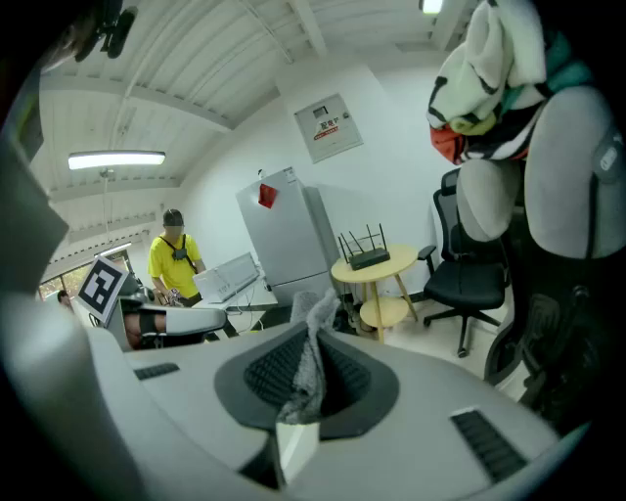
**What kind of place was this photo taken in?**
An indoor room, like an office

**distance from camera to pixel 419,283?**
Pixel 419,283 sits about 126.2cm away.

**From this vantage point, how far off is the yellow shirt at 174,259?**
117.1cm from the camera.

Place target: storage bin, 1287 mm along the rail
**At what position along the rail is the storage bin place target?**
1287 mm

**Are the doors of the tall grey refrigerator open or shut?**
Shut

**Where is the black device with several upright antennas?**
It is on top of the round wooden table.

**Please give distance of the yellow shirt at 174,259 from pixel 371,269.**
approx 177.1cm

